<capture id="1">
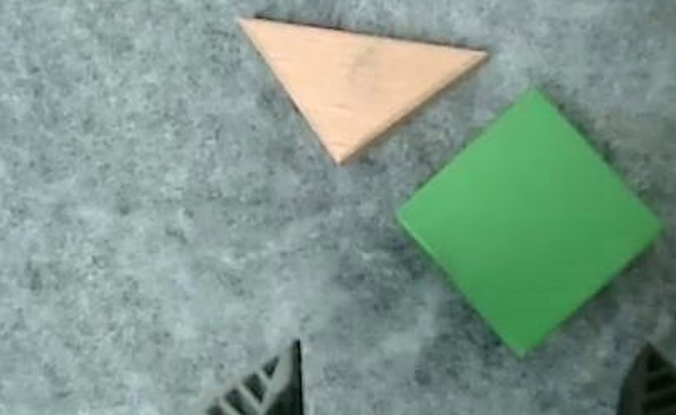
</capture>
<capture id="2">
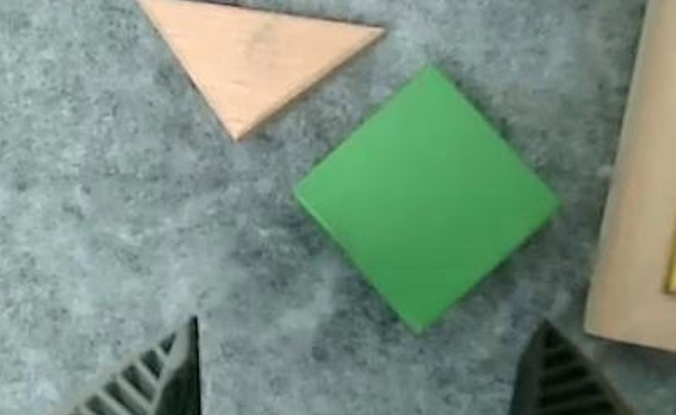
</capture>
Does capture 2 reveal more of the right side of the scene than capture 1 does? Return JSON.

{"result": "yes"}

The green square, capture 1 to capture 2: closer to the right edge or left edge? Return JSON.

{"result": "left edge"}

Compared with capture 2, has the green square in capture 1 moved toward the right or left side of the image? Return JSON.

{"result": "right"}

